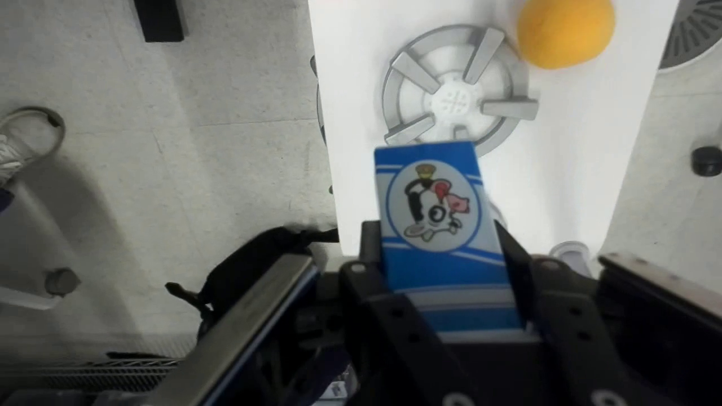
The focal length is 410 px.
Input: Range to the burner @ column 511, row 109? Answer in m. Just the number.
Output: 0.367
Input: Between the burner @ column 511, row 109 and the blue carton @ column 440, row 225, what's the distance? Answer in m. Just the number.
Output: 0.266
Input: how far is it the surface at column 501, row 371 to the white counter @ column 575, row 146
Answer in m. Just the number.
Output: 0.382
Input: what depth is the blue carton @ column 440, row 225 at
Answer in m. Just the number.
Output: 0.140
Input: What's the camera's distance to the white counter @ column 575, row 146? Answer in m. Just the number.
Output: 0.409
Input: Could you estimate how much farther the surface at column 341, row 219 is from the camera than the surface at column 501, row 371? Answer in m. Just the number.
Output: 0.387
Input: Which one is less deep in the scene, the surface at column 357, row 167 or the surface at column 474, row 223?
Output: surface at column 474, row 223
